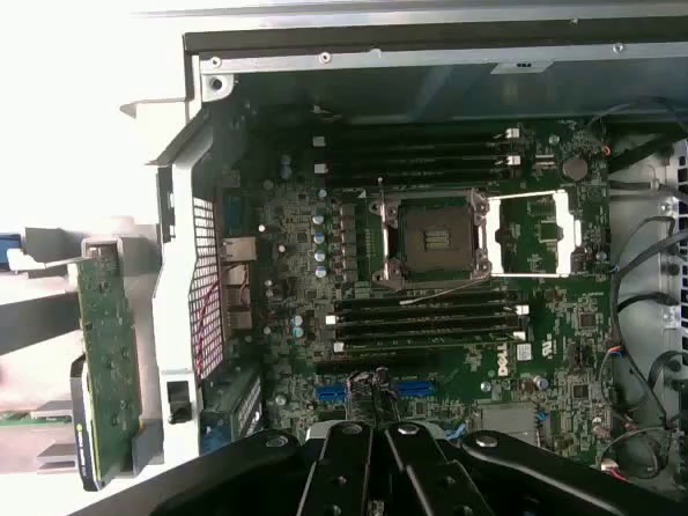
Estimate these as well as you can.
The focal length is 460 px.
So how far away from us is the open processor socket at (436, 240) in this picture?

Depth: 35.9 cm.

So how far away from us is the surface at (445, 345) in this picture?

Depth: 36.2 cm.

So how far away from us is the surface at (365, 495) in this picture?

Depth: 8.0 cm.

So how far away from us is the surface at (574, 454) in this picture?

Depth: 36.9 cm.

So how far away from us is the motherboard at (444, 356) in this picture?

Depth: 36.4 cm.

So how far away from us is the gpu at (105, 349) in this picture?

Depth: 31.3 cm.

